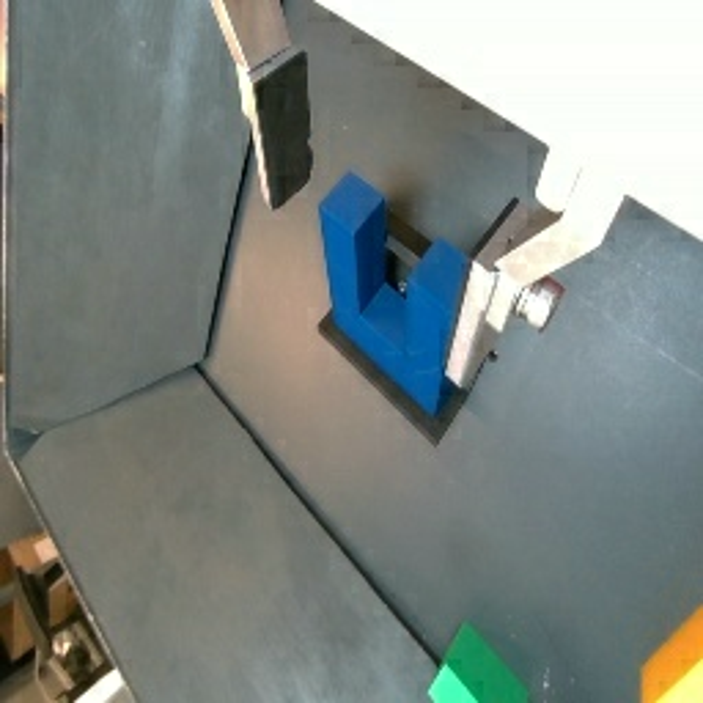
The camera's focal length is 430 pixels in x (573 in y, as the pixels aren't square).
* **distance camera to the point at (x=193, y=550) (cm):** 42.8
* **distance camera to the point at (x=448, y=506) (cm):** 34.8
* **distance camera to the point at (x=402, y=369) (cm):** 30.4
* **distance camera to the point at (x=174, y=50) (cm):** 37.0
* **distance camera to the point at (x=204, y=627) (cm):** 40.0
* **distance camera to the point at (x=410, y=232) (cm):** 32.1
